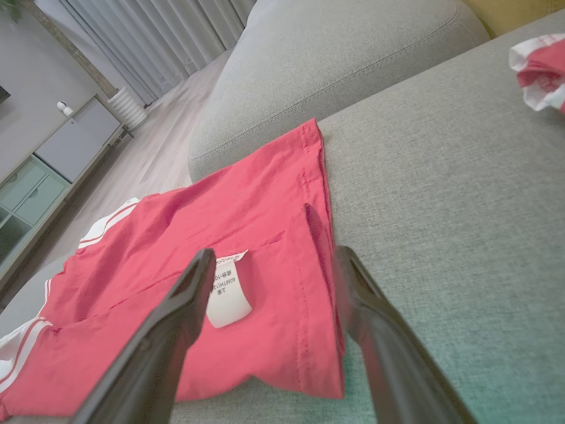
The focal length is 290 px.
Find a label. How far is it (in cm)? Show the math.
Location: (227, 290)
Edge pixels: (223, 257), (230, 323)
Apparent size = sqrt((230 - 223)^2 + (323 - 257)^2) = 66 px
Real size ≈ 3.7 cm
Depth = focal length * real size / apparent size = 290 * 3.7 / 66 = 16.3 cm
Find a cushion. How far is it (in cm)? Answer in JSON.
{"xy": [523, 12], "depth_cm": 33.8}
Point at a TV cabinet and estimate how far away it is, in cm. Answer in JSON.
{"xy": [9, 209], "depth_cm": 180.9}
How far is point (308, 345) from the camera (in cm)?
12.8
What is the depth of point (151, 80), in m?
3.65
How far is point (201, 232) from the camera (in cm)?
24.8
